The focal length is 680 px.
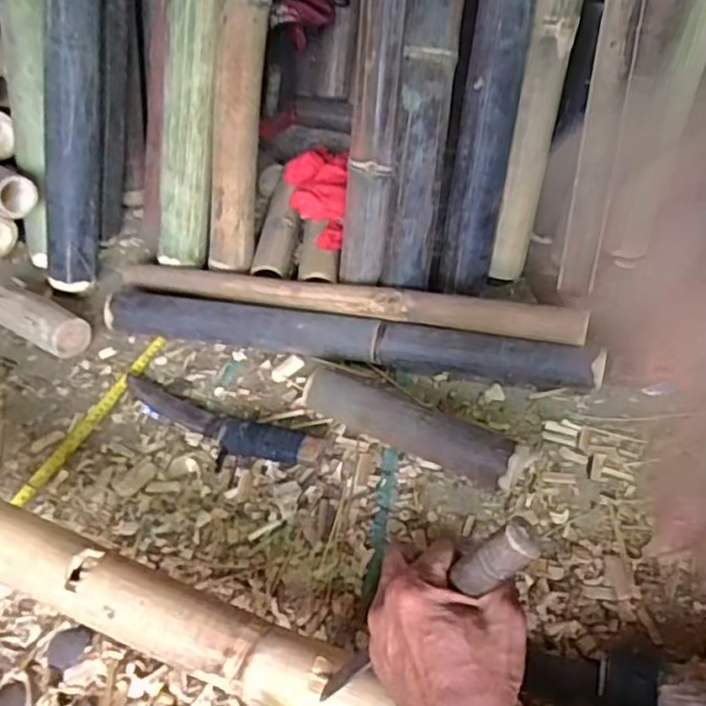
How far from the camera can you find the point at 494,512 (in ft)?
2.358

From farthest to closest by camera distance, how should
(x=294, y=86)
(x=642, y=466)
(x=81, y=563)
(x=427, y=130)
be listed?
(x=294, y=86)
(x=427, y=130)
(x=642, y=466)
(x=81, y=563)

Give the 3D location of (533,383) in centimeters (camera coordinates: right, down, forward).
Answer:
(22.3, 3.7, 81.8)

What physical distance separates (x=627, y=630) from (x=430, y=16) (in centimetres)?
69.4

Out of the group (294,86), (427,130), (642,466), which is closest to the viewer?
(642,466)

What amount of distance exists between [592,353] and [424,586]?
0.487 metres

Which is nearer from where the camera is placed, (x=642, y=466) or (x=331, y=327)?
(x=642, y=466)

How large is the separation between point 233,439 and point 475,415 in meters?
0.287

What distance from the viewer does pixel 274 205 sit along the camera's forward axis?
1065 mm

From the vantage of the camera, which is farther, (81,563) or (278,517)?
(278,517)

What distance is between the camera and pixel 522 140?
0.865 metres

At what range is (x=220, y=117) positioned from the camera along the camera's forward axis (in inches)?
36.20

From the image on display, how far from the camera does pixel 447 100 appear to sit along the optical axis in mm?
805

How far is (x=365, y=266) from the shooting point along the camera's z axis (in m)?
0.895

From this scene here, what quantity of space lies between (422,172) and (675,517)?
49.2 centimetres

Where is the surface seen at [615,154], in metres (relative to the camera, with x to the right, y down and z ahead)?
(0.358, -0.270, 0.901)

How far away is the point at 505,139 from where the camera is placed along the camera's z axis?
859mm

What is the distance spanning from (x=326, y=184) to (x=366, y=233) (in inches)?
6.99

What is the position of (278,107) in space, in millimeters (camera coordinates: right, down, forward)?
(-124, -414, 1156)

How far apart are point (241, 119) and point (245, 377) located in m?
0.341

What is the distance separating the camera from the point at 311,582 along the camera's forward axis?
682 millimetres

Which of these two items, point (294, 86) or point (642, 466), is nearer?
point (642, 466)

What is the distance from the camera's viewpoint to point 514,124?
2.793 ft
